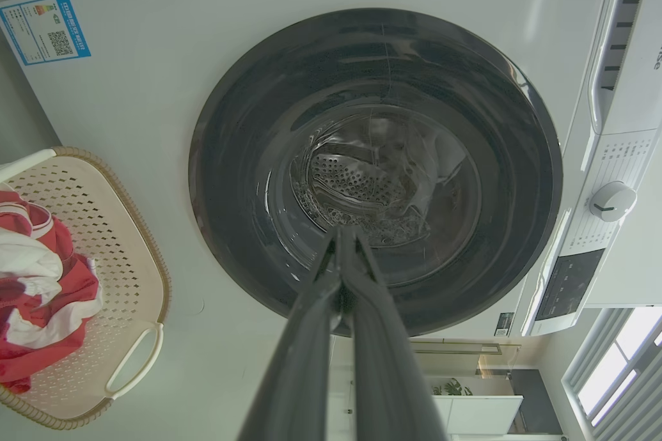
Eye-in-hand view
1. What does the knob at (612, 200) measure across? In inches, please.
1.9
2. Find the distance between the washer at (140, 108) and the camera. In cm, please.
38.2
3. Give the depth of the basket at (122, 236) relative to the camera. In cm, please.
43.1
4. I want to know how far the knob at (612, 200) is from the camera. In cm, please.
38.9
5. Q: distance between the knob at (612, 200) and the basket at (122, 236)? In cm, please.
66.3
